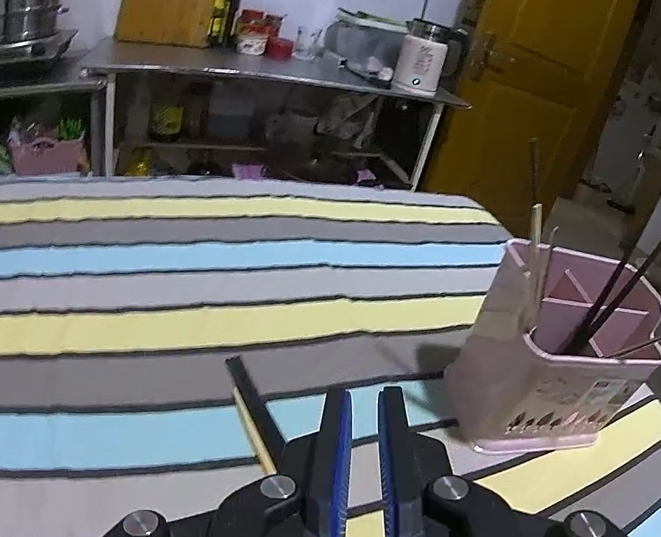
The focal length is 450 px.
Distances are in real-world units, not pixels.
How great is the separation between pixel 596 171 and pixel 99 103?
11.609ft

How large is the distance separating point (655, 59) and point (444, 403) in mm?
3927

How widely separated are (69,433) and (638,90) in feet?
13.30

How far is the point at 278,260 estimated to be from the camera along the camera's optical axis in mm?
459

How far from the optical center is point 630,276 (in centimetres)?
32.8

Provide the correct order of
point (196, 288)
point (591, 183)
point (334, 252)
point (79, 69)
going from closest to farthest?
point (196, 288) < point (334, 252) < point (79, 69) < point (591, 183)

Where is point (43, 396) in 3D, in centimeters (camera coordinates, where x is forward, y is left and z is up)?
(26.6, 21.2, -9.0)

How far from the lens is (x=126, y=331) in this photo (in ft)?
1.10

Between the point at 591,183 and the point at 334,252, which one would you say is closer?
the point at 334,252

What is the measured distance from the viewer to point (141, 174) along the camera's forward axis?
1437 millimetres

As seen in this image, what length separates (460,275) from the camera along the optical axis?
51.3 centimetres

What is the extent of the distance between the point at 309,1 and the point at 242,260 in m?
1.34

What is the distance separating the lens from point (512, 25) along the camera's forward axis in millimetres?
1307

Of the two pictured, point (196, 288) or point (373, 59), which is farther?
point (373, 59)

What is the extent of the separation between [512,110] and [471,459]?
5.156 ft

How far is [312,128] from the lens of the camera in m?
1.55

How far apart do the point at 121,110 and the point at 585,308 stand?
1.39 metres

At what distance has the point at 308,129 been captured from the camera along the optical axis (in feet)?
5.06

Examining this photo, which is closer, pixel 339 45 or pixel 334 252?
pixel 334 252

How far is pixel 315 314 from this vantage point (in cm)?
40.2

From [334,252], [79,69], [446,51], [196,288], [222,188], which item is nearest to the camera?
[196,288]

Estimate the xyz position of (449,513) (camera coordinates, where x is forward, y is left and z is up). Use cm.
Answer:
(7.0, -2.1, -4.4)

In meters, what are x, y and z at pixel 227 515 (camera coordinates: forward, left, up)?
(0.069, 0.019, -0.044)
